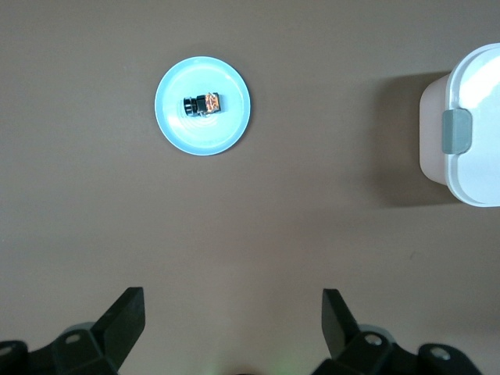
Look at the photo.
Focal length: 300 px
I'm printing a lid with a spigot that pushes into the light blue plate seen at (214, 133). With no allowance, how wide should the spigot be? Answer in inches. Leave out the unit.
6.7
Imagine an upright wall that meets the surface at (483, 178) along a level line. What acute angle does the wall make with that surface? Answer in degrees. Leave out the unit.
88
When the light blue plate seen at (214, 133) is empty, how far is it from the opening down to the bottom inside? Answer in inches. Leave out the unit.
0.4
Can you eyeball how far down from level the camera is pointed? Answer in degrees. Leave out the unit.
81
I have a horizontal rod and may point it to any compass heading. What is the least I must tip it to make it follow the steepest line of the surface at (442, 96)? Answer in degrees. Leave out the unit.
76
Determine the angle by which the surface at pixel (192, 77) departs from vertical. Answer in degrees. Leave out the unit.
88
